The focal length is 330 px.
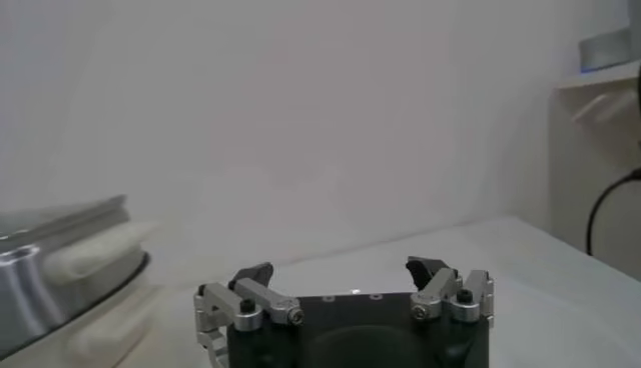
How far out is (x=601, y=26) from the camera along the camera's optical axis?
54.5 centimetres

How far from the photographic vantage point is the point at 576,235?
2.103 feet

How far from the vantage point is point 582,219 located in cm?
63.2

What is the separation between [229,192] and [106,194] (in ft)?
0.790

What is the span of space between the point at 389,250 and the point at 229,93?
0.395 meters

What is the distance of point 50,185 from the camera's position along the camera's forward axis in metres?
0.629

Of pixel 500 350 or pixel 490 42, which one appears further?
pixel 490 42

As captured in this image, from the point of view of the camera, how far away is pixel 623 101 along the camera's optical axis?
51.0 cm

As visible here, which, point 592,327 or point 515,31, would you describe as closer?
point 592,327

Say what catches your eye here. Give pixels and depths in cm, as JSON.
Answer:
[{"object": "steamer", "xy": [40, 275], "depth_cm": 23.8}]

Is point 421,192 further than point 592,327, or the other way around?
point 421,192

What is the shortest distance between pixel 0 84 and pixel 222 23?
425 mm

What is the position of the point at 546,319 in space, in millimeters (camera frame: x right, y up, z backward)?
(221, -128, -323)

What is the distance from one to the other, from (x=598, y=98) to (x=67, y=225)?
0.730 metres

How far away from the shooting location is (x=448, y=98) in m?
0.573

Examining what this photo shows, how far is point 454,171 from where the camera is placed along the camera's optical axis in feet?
1.985

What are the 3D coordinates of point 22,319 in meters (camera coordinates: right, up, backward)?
(-0.210, -0.090, -0.228)

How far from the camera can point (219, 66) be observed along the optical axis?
1.842 ft
